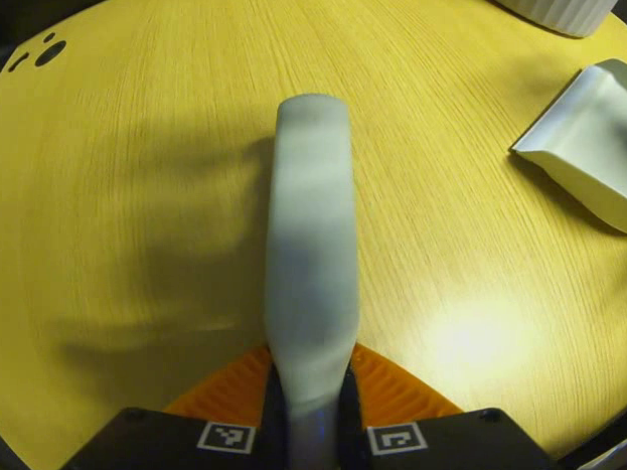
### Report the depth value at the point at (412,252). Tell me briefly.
The z-distance from the camera to the point at (412,252) is 155 mm.

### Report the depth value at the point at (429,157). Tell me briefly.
The z-distance from the camera to the point at (429,157) is 167 mm.

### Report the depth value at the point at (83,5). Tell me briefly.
The z-distance from the camera to the point at (83,5) is 218 mm.

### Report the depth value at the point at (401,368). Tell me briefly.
The z-distance from the camera to the point at (401,368) is 111 mm.

